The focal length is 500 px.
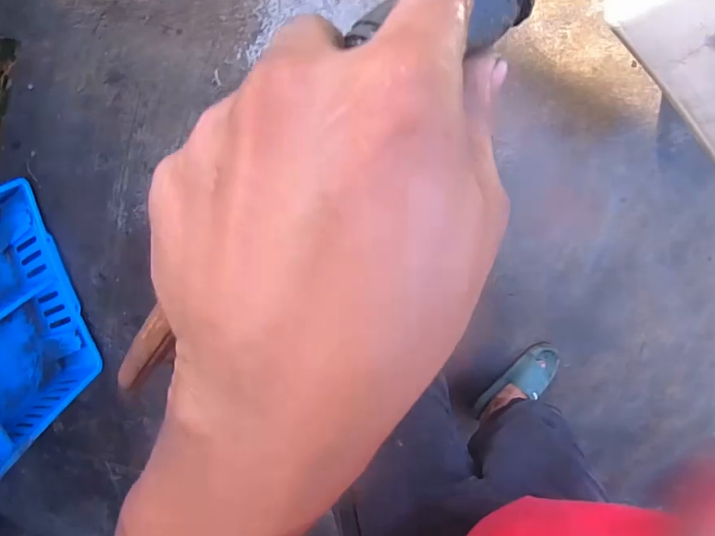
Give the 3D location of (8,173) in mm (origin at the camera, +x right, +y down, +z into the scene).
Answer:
(-815, -229, 924)

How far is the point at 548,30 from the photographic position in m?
0.876

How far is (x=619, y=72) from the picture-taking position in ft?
3.054

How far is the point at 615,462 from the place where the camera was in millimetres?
1278

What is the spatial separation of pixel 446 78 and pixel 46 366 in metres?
1.215

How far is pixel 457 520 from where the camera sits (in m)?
0.483

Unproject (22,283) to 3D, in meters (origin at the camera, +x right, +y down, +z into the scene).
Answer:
(-0.789, 0.014, 0.969)

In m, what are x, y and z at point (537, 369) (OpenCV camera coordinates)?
(0.435, 0.246, 1.144)

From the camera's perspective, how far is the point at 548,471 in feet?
2.010

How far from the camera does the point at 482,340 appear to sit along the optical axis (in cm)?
113.5

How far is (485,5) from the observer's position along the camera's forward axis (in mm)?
137

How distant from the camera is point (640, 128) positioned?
3.190 feet

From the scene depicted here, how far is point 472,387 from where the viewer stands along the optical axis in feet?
3.837
